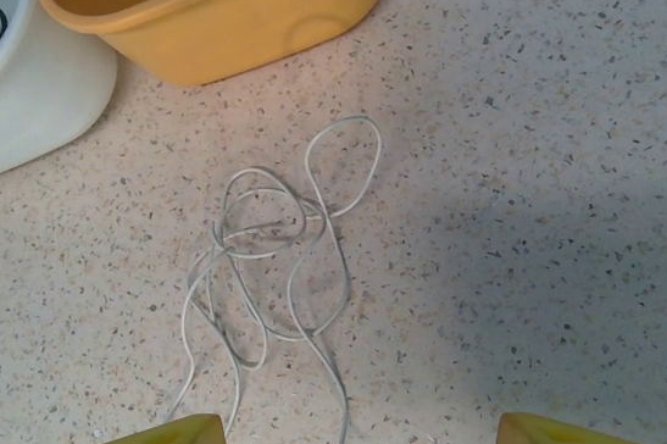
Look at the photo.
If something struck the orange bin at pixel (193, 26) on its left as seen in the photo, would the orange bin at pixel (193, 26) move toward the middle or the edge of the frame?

the middle

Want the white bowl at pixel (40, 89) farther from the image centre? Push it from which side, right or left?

right

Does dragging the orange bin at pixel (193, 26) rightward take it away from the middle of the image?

no

